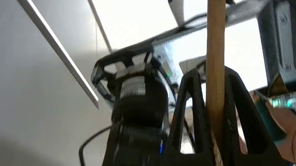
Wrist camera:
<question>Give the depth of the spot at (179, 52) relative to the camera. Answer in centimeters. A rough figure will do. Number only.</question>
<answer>40</answer>
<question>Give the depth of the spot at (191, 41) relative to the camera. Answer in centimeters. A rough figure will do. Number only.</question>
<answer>39</answer>
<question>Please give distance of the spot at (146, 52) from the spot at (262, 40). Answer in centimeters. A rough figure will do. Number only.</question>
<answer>18</answer>
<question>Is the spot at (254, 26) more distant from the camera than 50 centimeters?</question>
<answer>No</answer>
